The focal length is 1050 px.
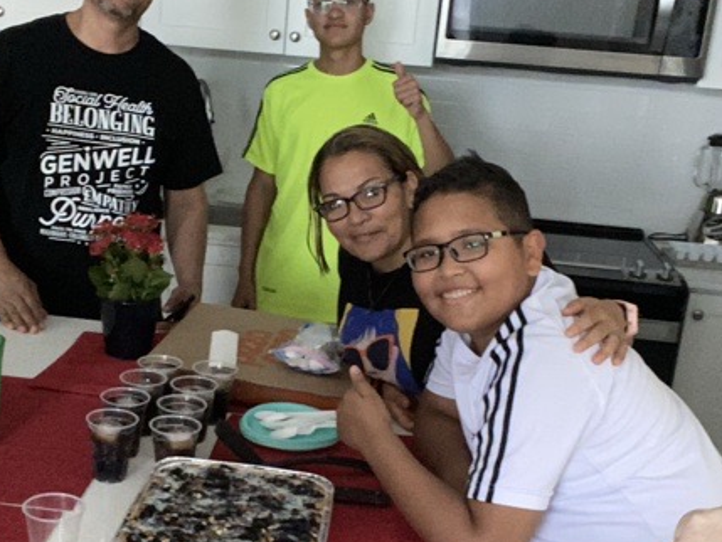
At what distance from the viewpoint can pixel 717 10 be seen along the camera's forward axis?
3.65 metres

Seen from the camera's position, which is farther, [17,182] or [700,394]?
[700,394]

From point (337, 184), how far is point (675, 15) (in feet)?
5.93

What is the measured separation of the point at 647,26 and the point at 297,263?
1.39 m

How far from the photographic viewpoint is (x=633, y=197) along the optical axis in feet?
13.6

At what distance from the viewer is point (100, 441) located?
167 cm

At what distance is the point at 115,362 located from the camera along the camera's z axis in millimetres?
2271

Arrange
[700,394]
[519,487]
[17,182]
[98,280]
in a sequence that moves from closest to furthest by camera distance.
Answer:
[519,487], [98,280], [17,182], [700,394]

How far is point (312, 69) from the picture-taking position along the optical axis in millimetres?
3395

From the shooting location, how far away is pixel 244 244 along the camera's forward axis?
3.35 meters

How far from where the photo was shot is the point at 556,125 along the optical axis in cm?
410

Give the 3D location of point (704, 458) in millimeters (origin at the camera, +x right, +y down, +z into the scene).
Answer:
(552, 307, 1728)

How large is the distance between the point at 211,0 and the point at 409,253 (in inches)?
86.1

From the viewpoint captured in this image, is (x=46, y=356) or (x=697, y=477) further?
(x=46, y=356)

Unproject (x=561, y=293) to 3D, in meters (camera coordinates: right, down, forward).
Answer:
(0.33, 0.04, 1.76)

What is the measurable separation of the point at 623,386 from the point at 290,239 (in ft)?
5.87

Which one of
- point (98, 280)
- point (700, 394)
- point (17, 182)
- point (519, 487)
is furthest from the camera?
point (700, 394)

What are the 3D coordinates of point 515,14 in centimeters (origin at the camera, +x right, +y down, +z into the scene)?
(50, -84, 359)

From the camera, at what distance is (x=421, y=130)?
3.33 meters

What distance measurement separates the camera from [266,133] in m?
3.38

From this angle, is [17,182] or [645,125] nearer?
[17,182]

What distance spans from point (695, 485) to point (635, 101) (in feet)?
8.54

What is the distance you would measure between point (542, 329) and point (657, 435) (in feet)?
0.84
